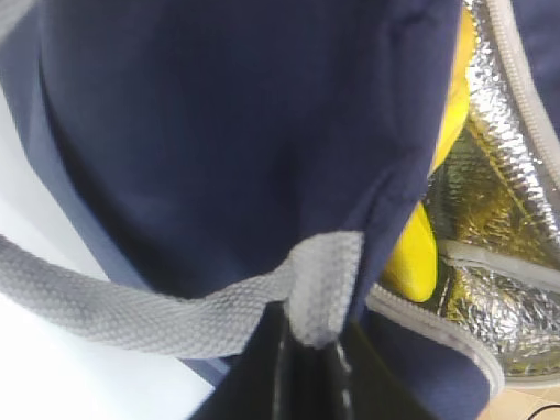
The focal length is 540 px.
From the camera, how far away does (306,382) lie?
96mm

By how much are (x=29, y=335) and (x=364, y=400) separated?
0.203 metres

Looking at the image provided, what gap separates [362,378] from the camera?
85mm

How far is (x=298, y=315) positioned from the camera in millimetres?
102

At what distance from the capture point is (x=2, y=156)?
0.229 m

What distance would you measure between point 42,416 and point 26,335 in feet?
0.122

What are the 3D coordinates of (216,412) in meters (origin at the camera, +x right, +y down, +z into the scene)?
(-0.009, 0.028, 0.077)

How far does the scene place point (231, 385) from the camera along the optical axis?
8.5 cm

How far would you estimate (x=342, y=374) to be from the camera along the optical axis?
8.7 centimetres

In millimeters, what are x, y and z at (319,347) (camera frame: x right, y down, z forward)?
(7, 25, 97)

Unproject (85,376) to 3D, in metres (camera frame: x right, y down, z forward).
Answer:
(-0.088, 0.076, 0.252)

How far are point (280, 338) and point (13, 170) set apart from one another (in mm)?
178

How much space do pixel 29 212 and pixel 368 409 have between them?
200mm

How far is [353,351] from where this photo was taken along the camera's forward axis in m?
0.094

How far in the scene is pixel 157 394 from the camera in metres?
0.269

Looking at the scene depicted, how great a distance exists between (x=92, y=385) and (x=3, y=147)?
4.44 inches

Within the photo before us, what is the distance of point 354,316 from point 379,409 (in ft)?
0.091

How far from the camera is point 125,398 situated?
262 millimetres
